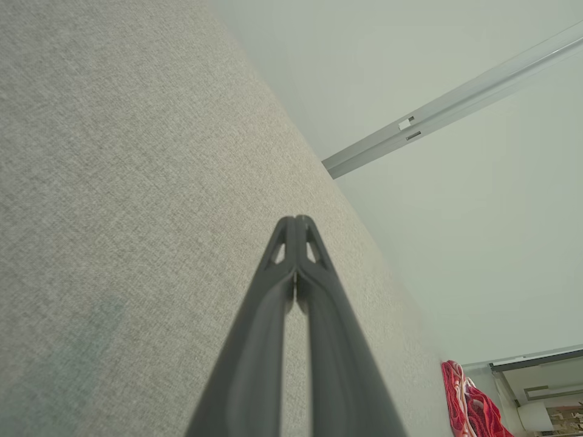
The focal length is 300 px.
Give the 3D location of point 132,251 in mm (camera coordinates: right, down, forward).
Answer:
(-83, 17, 153)

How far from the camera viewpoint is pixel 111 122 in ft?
0.550

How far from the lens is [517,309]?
3.206ft

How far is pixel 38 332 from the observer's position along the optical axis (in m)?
0.114

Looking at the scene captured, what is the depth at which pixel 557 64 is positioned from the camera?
57.4cm

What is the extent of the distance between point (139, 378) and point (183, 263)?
62mm

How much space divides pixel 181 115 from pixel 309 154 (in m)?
0.225

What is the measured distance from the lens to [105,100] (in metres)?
0.170

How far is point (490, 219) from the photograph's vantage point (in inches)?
31.86

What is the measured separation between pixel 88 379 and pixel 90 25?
207 millimetres

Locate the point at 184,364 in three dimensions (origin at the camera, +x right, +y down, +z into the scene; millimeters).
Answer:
(-56, 77, 157)

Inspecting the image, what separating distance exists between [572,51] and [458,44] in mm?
231

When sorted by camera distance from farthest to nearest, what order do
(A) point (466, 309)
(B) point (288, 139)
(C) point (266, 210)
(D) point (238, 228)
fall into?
(A) point (466, 309) → (B) point (288, 139) → (C) point (266, 210) → (D) point (238, 228)

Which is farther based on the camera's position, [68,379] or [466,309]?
[466,309]

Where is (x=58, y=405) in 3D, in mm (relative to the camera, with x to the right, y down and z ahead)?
(-92, 74, 113)

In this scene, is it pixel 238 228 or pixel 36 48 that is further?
pixel 238 228

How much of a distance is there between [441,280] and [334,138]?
59.3 centimetres

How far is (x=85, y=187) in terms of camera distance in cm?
14.5

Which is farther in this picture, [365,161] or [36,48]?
[365,161]

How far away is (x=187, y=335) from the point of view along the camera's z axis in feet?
0.534

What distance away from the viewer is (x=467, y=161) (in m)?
0.730

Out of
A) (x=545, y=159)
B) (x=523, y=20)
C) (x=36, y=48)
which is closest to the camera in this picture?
(x=36, y=48)

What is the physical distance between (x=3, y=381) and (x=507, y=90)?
83.9cm
